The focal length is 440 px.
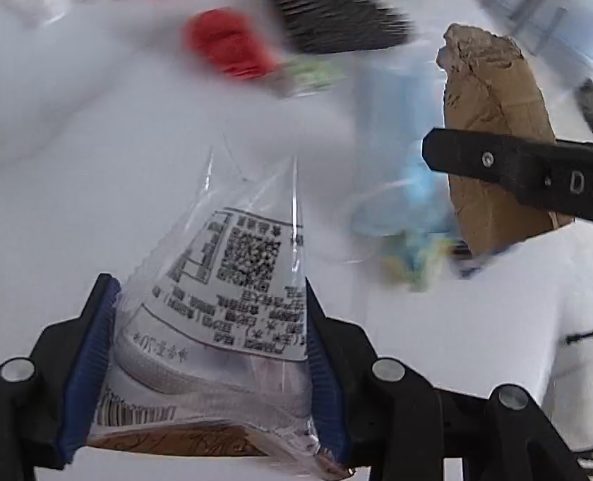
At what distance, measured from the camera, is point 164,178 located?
266mm

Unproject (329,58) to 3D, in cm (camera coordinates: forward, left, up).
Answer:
(35.6, -3.3, 15.6)

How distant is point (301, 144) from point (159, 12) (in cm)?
16.7

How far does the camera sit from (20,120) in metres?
0.243

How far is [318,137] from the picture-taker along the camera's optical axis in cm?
31.8

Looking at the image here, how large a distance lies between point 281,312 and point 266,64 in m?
0.241

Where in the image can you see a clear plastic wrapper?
(233, 291)

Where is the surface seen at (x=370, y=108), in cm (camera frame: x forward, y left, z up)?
(34.8, -6.4, 10.7)

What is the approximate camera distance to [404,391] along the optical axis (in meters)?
0.077

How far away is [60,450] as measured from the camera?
2.38 inches

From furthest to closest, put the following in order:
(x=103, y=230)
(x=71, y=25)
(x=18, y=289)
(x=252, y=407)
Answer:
(x=71, y=25), (x=103, y=230), (x=18, y=289), (x=252, y=407)

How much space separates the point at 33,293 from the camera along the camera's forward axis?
0.214 meters

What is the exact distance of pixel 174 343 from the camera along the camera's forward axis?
97mm

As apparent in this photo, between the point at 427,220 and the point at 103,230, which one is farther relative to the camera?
the point at 427,220

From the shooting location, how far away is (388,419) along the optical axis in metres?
0.073

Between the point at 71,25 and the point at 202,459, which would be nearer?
the point at 202,459

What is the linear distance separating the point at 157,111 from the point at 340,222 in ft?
0.489

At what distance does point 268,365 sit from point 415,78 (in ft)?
1.182
